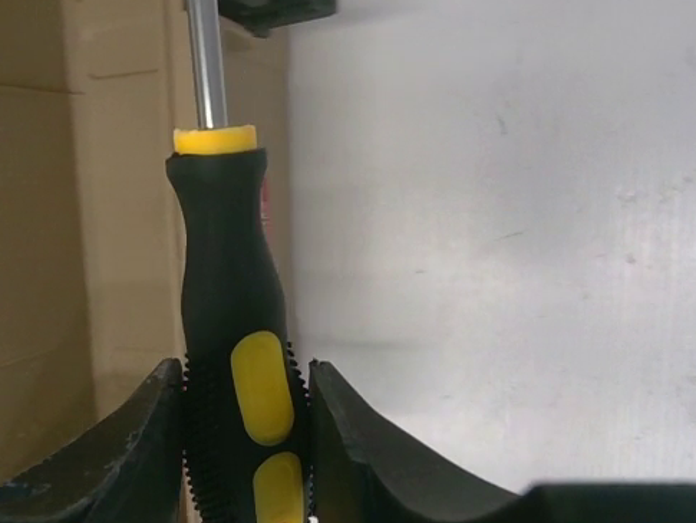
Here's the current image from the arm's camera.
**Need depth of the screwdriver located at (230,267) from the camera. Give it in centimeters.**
12.1 centimeters

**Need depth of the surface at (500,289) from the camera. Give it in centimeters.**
41.8 centimeters

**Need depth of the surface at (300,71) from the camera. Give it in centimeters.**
43.5 centimeters

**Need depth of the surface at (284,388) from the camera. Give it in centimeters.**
12.7 centimeters

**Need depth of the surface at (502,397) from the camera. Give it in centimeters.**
42.7 centimeters

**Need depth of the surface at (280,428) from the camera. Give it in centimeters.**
12.6 centimeters

